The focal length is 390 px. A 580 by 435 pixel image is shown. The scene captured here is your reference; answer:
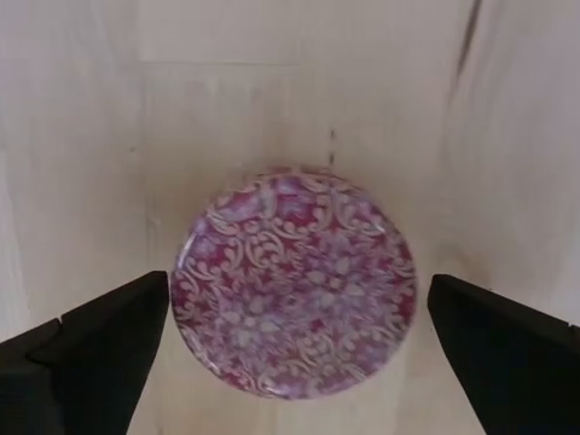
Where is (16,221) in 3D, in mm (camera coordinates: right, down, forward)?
(-94, 1, 127)

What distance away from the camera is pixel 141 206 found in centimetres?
12.7

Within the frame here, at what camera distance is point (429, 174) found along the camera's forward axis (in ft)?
0.423

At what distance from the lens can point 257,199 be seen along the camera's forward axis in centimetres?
9.0

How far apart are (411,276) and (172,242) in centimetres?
7.8

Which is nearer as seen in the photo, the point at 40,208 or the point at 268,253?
the point at 268,253

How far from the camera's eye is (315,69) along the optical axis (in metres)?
0.119

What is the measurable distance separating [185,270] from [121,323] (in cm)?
2.1

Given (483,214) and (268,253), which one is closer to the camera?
(268,253)

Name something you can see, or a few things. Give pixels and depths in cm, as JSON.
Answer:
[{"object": "red-and-white patterned round holder", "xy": [293, 284], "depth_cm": 9.5}]

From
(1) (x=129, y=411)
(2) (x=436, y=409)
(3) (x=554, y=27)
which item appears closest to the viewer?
(1) (x=129, y=411)

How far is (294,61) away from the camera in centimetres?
11.8

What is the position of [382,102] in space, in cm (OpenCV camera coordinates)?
(2.8, -3.5, 12.2)

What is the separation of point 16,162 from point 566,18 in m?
0.174

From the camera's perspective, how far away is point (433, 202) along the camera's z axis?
13.1 centimetres

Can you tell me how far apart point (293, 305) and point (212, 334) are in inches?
0.87

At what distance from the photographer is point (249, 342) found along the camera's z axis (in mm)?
99

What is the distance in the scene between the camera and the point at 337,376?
4.03 inches
